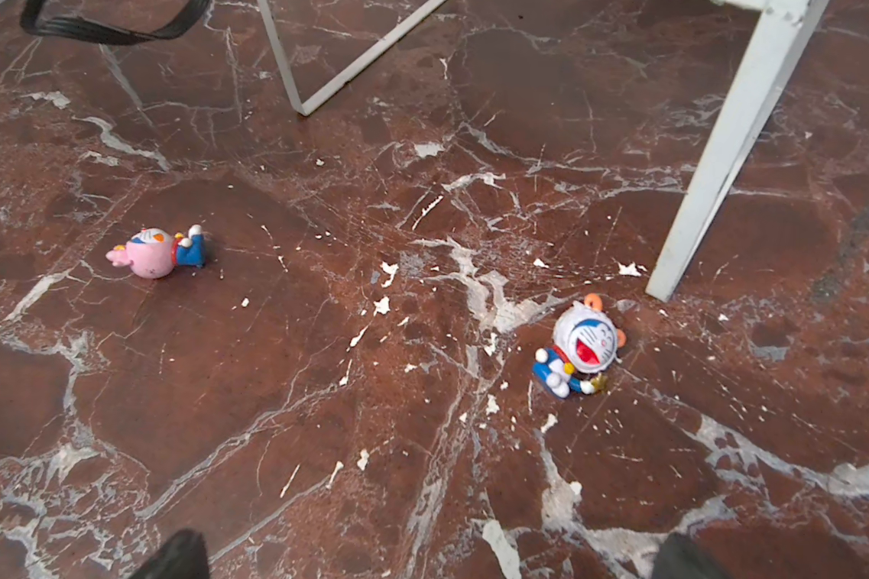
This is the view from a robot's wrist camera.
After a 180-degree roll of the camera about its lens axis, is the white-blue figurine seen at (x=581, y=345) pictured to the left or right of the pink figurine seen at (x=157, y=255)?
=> Left
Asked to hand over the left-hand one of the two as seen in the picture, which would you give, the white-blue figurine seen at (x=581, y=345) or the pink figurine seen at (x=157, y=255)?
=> The pink figurine
